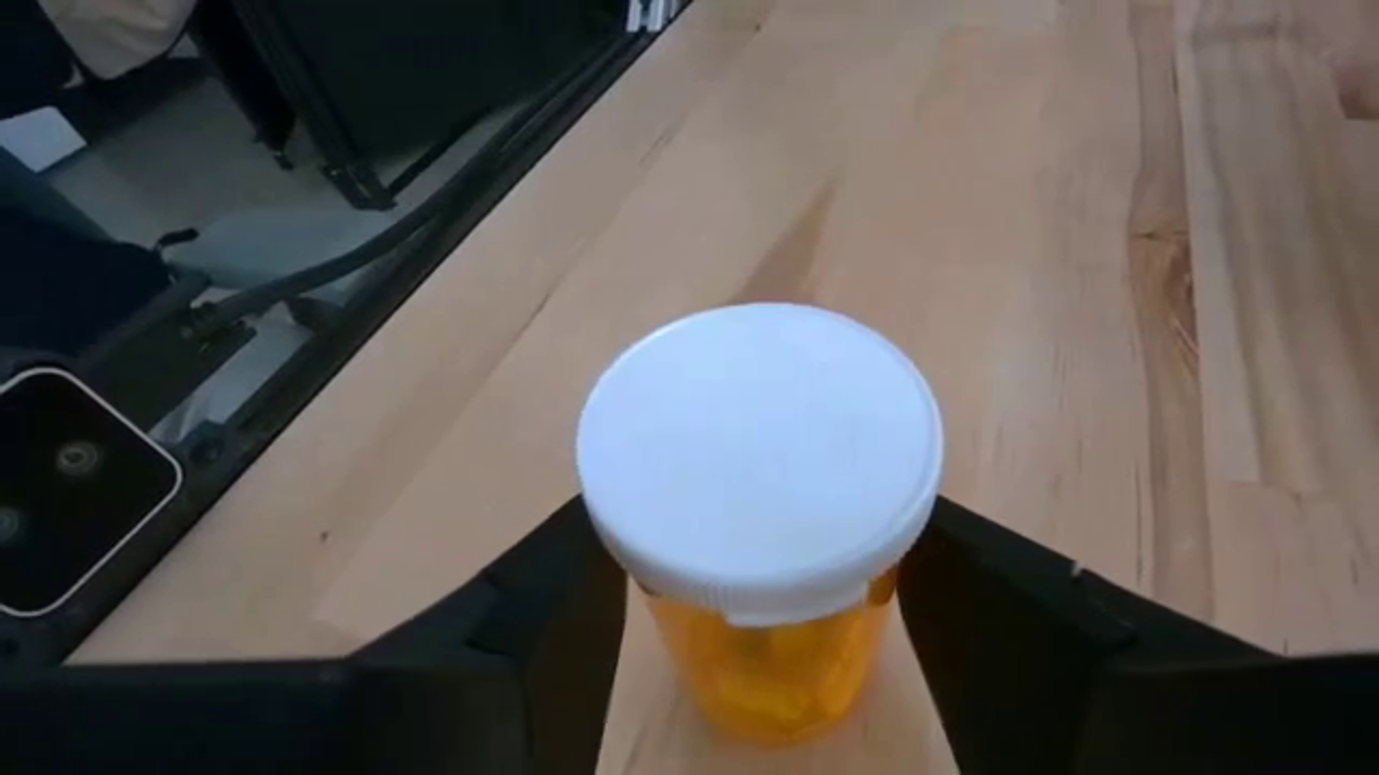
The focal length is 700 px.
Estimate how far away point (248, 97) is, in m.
2.154
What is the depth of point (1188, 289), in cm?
17.9
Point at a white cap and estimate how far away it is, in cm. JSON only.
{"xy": [759, 448], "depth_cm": 8.0}
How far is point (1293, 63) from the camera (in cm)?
24.2
